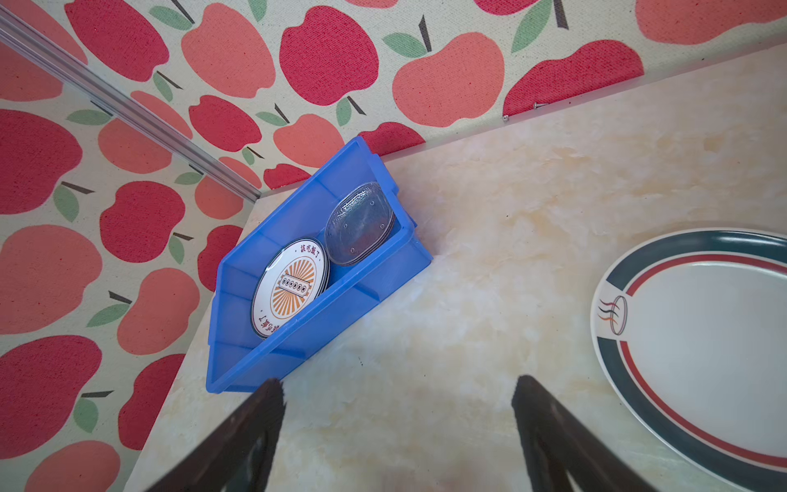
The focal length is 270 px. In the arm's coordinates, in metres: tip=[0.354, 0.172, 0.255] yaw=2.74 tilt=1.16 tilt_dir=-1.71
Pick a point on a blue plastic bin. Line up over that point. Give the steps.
Blue plastic bin: pixel (244, 361)
Where the gripper would land: (523, 423)
Gap right in the image ≈ -0.318 m
Gap up in the image ≈ 0.071 m
Image right, in the arm's axes = (cos(yaw), sin(yaw)) = (cos(2.74), sin(2.74)) = (-0.920, 0.391)
Image up, in the arm's axes = (-sin(yaw), cos(yaw)) = (-0.391, -0.920)
Move = gap right * image right + gap up * image up = -0.318 * (-0.920, 0.391) + 0.071 * (-0.391, -0.920) = (0.265, -0.190) m
New position = tip + move = (0.354, 0.172) + (0.265, -0.190) = (0.619, -0.018) m
Distance to move = sqrt(0.265^2 + (-0.190)^2) = 0.326 m
Lined up before the move (within 0.02 m)? 0.326 >= 0.02, so no
